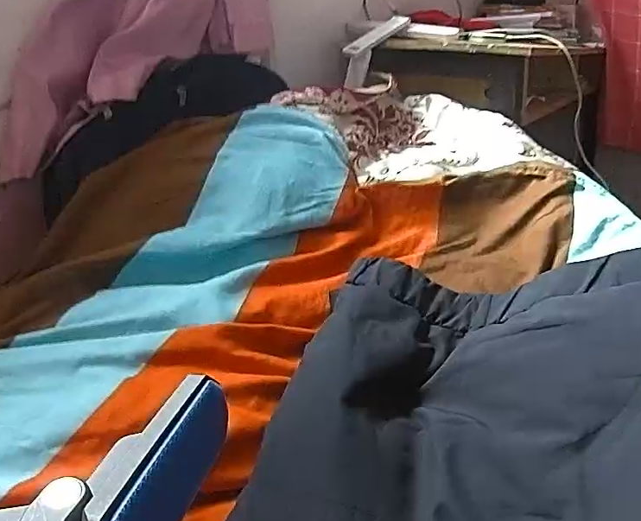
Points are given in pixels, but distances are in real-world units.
Input: How far is it from the spot at pixel [207, 73] over to the spot at pixel [634, 101]?
Output: 151.8 centimetres
Input: What distance separates the striped bed @ [195, 270] from the camera?
Output: 48.0 centimetres
Input: From where this photo was taken, how far away is the spot at pixel [37, 447]?
Output: 29.5 centimetres
